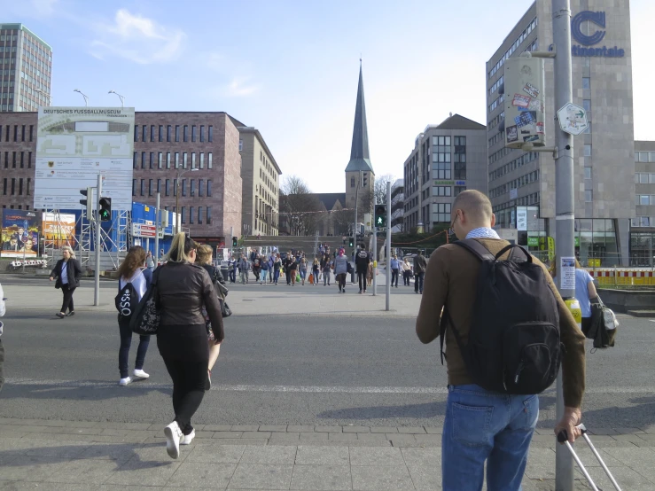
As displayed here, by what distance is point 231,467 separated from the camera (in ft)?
12.4

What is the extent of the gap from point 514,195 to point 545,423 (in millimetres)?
59425

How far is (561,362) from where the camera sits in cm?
228

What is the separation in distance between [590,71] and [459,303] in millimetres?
57957

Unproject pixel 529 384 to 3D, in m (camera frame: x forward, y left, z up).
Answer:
(2.01, -0.79, -0.54)

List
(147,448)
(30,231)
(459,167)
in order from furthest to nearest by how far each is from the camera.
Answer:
(459,167), (30,231), (147,448)

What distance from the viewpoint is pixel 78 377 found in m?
6.79

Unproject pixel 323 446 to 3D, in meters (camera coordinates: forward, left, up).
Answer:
(4.23, 0.03, -1.64)

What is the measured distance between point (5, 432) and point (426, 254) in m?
45.5

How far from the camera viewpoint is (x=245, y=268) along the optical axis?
28172mm

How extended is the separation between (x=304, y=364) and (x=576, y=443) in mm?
4088

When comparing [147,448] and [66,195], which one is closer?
[147,448]

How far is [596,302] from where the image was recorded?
6.37 metres

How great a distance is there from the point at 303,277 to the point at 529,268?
27.9m

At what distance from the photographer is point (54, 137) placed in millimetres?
31625

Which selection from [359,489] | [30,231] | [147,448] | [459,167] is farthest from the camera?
[459,167]

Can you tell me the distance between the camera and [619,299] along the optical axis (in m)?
15.3

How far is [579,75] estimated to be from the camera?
50.7 m

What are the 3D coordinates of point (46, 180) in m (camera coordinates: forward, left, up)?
(31.52, 17.12, 3.97)

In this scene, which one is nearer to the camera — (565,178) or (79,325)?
(565,178)

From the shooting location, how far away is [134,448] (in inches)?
164

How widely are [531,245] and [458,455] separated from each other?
182 ft

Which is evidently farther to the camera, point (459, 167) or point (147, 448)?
point (459, 167)
